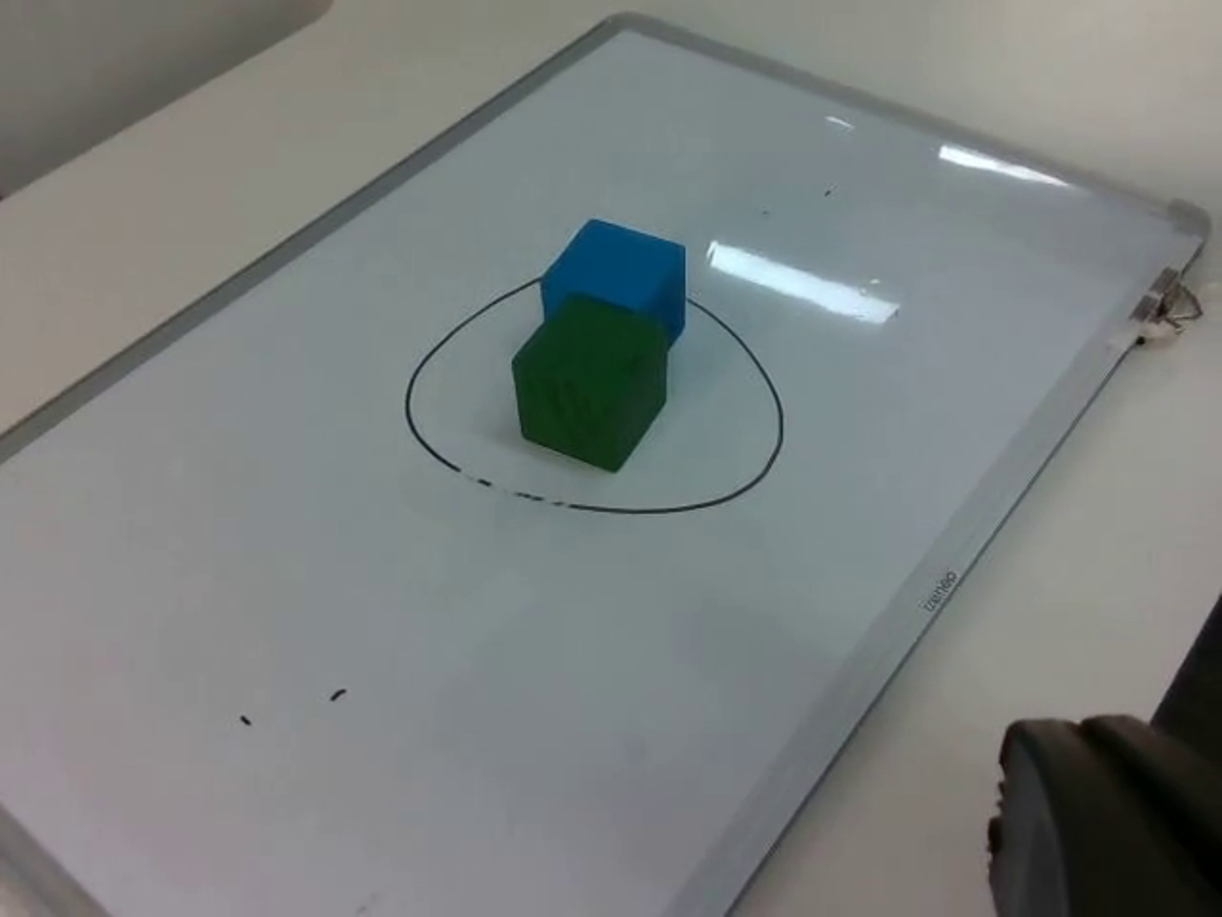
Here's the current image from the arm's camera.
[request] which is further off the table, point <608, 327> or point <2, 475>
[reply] It's point <608, 327>.
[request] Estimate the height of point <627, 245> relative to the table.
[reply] Its height is 5.8 cm.
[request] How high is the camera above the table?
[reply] The camera is at 38.5 cm.
